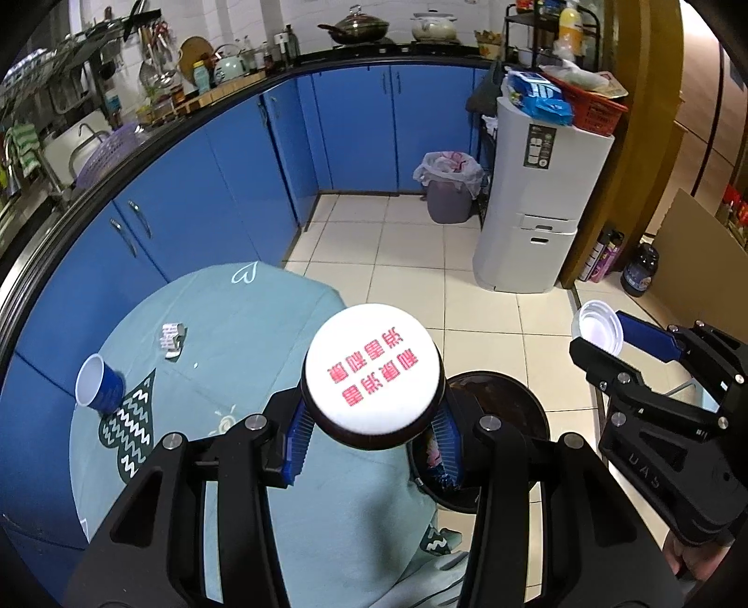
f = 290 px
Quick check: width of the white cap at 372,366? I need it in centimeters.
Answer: 4.2 cm.
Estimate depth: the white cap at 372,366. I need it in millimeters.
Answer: 85 mm.
